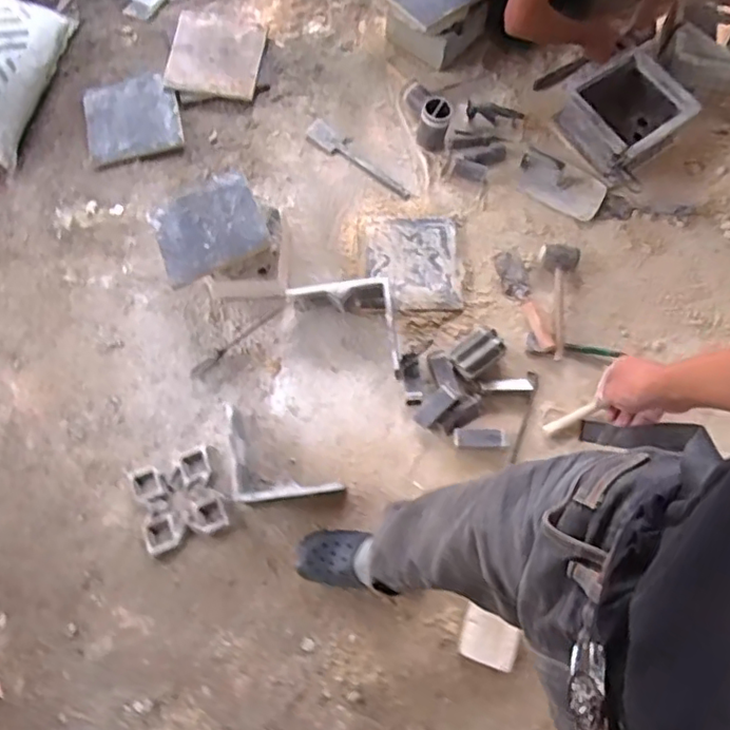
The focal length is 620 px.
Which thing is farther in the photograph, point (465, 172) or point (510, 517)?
point (465, 172)

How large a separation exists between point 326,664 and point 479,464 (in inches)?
21.39

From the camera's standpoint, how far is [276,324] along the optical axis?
148.2 centimetres

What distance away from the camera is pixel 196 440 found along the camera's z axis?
4.621ft

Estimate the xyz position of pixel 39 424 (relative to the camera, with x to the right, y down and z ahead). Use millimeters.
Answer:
(-768, 141, 1432)

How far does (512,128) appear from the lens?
1.640 metres

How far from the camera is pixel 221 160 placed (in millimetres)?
1625

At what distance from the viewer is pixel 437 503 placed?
29.78 inches

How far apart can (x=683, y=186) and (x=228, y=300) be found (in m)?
1.203

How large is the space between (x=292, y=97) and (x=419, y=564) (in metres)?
1.317

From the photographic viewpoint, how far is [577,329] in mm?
1489

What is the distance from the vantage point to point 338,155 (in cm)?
162.2

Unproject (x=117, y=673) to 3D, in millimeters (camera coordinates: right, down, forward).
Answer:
(-531, 662, 1291)

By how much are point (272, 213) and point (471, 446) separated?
688 millimetres

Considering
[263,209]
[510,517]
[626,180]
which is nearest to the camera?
[510,517]

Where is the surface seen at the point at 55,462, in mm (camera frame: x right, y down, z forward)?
(-720, 227, 1409)

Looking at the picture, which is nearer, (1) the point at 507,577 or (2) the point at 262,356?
(1) the point at 507,577

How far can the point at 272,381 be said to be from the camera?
1446 mm

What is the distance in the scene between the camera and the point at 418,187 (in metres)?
1.600

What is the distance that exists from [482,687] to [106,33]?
1928 millimetres

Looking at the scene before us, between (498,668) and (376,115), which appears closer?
(498,668)

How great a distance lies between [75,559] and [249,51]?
53.38 inches

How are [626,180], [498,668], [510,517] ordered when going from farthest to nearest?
[626,180] → [498,668] → [510,517]
